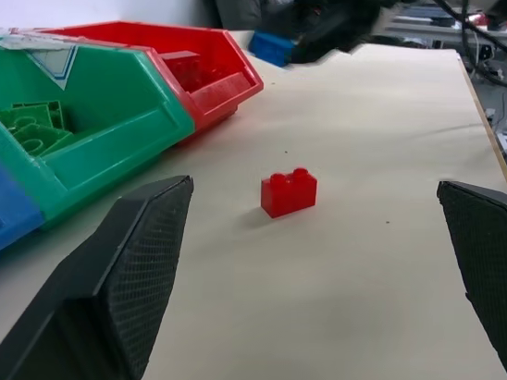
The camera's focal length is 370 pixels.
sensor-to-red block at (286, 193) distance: 22.2 centimeters
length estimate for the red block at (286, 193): 3.6 centimeters
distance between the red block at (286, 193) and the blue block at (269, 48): 12.1 centimeters
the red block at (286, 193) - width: 2.5 centimeters
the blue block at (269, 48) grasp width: 2.0 centimeters
